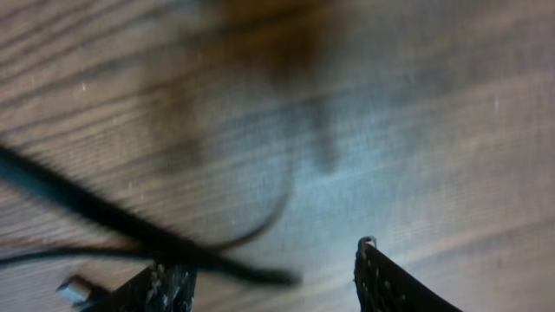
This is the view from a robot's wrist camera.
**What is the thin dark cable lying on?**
The cable is lying on a surface with a wood-grain look.

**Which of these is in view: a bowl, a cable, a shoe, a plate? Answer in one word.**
Cable

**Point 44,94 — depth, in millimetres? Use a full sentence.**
In camera coordinates, point 44,94 has a depth of 95 mm.

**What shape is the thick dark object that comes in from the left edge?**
It is long and narrow, like a strip or rod.

